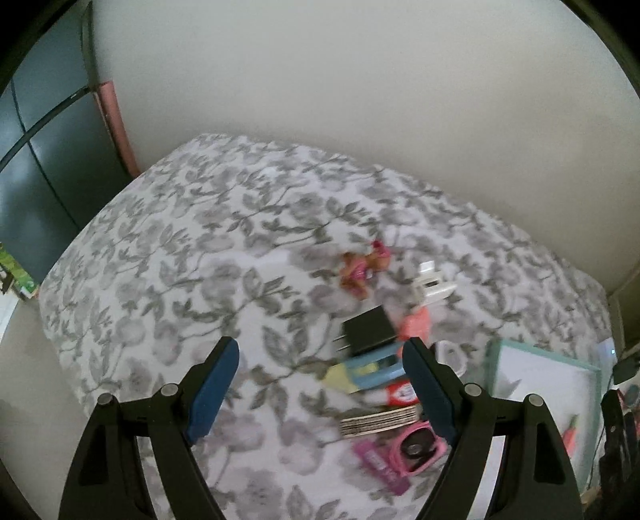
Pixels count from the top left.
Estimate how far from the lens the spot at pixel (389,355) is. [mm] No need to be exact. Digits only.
250
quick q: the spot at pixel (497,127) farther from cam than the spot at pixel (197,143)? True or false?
False
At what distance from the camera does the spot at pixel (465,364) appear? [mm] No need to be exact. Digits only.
233
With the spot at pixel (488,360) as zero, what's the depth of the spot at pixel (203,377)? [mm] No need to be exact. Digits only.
-171
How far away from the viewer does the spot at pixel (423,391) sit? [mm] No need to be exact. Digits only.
85
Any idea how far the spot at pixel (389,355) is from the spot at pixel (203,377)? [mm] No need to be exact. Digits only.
215
